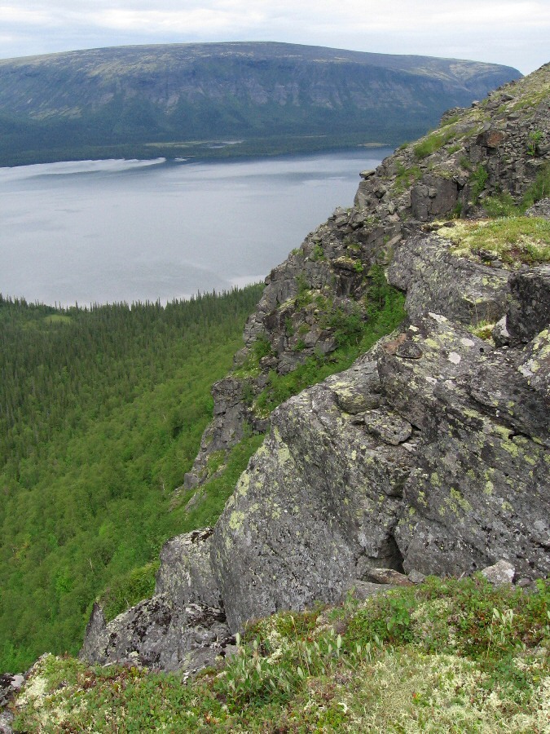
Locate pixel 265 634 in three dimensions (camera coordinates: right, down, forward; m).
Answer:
(-0.19, 5.32, 10.48)

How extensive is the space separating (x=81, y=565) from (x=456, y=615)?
209 ft

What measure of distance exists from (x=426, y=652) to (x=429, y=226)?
15939mm

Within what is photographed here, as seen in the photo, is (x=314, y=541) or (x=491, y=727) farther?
(x=314, y=541)

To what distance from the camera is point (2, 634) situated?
204ft

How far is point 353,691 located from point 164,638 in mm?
8049

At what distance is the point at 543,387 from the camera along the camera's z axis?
10.6 meters

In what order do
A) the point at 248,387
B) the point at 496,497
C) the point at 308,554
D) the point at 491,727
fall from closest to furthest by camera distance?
the point at 491,727, the point at 496,497, the point at 308,554, the point at 248,387

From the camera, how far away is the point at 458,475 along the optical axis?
11672 mm

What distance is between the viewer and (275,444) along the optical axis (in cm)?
1537

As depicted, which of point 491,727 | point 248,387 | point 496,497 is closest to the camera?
point 491,727

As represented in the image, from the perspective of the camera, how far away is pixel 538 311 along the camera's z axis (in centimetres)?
1249

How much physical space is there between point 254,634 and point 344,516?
12.2 feet

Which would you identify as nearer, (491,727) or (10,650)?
(491,727)

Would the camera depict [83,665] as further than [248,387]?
No

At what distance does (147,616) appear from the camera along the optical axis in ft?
50.8

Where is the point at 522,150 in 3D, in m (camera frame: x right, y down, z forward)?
(16.32, -14.26, 34.66)

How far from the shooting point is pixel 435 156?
40750 mm

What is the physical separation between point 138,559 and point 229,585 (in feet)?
109

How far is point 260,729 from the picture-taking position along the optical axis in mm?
8148

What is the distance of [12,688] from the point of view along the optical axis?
11.3 meters

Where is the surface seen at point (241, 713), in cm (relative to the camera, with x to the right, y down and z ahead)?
(-55, 574, 873)

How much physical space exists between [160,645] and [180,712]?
17.9ft
